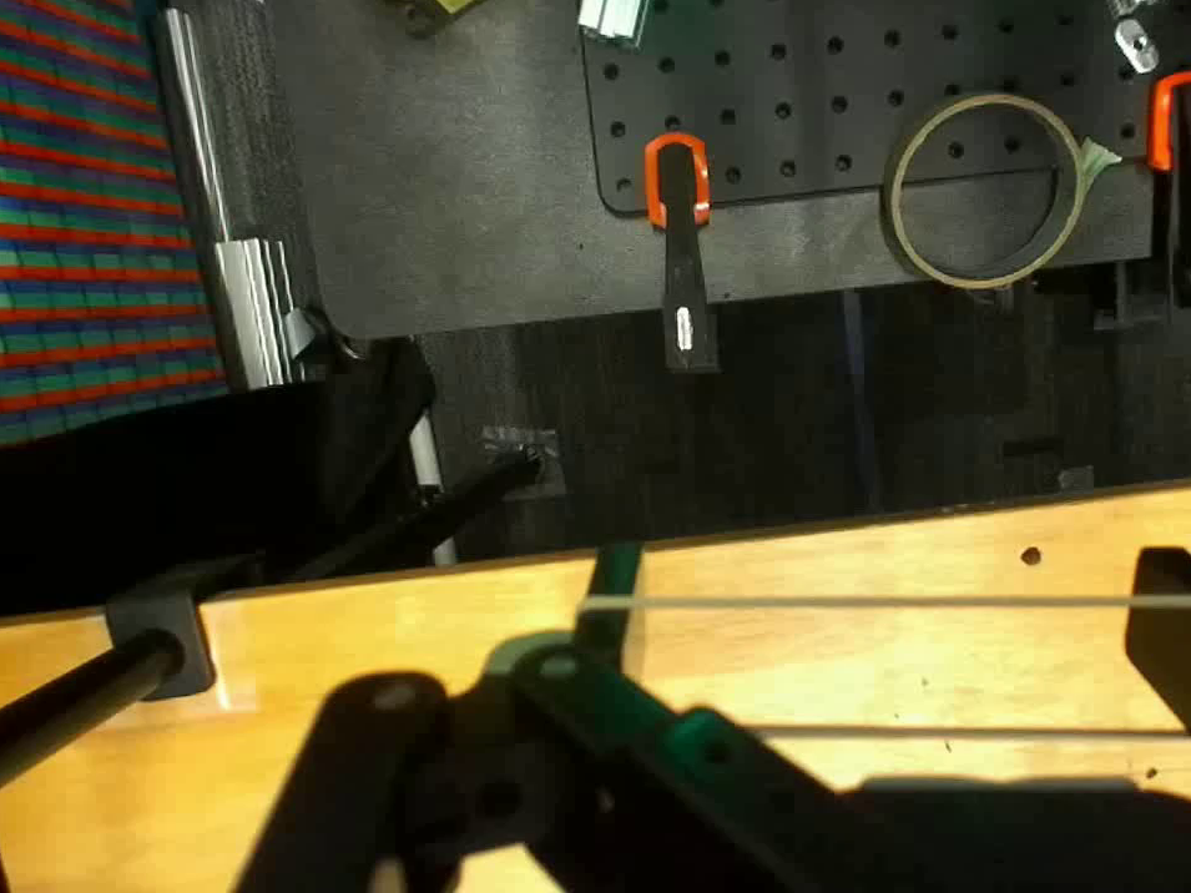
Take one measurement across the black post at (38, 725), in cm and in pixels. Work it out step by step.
True span ≈ 2.8 cm
Opposite edges: (20, 697), (54, 751)
Apparent span = √((54 - 20)² + (751 - 697)²) = 64 px
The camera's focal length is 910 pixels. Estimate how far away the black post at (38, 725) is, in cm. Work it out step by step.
Distance from the camera = focal length × true span / apparent span = 910 × 2.8 / 64 = 39.8 cm
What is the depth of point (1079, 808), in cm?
9.3
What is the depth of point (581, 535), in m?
1.362
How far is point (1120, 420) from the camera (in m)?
1.278
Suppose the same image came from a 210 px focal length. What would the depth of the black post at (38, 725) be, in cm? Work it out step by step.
Distance from the camera = focal length × true span / apparent span = 210 × 2.8 / 64 = 9.2 cm
